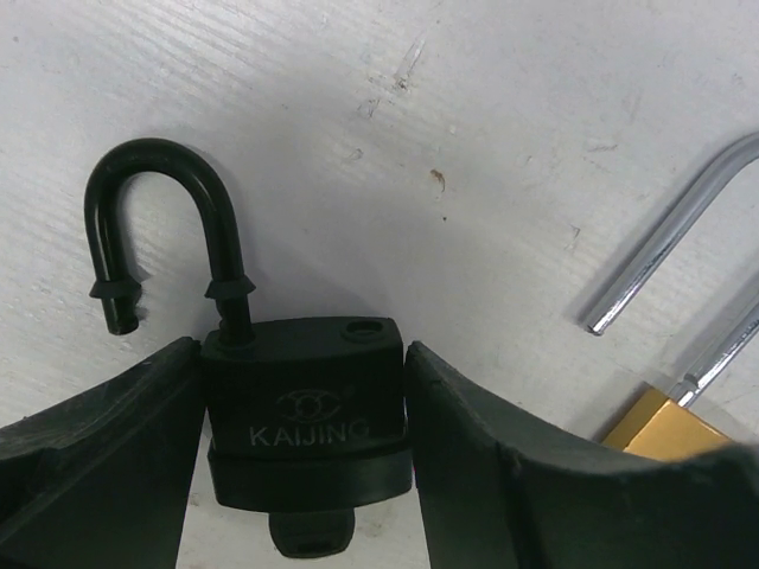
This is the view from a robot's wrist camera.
Query: which object is farther from the fingertips, the curved black shackle at (145,154) or the brass padlock at (662,433)? just the name please.
Result: brass padlock
Query: Which side of the image would the black padlock at (301,376) move toward on its way to the curved black shackle at (145,154), the left or the right?
Result: left
Query: Starting at the curved black shackle at (145,154) in the picture, would you move down or up to reach the black padlock at (301,376)?
Result: down
